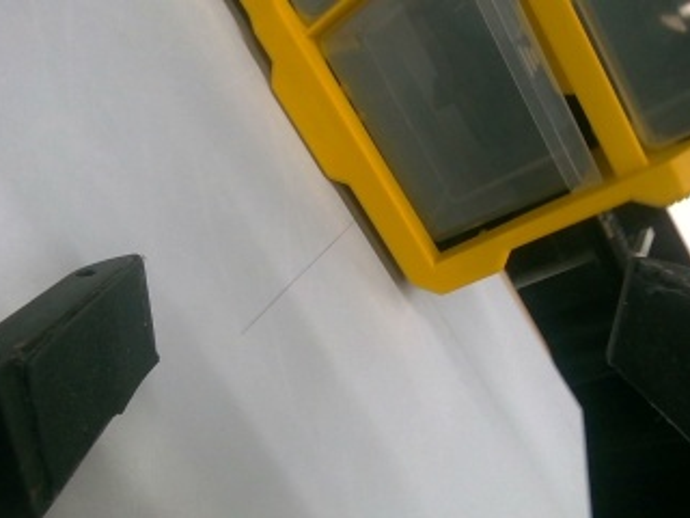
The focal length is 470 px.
### How much distance separates the camera from point (x=645, y=70)? (Unit: centimetres) No need to be exact.
17

### Need the farther of point (x=259, y=266) and point (x=391, y=182) from the camera.
point (x=391, y=182)

### Point (x=617, y=134) — depth? (Unit: centimetres) No need to be exact.
18

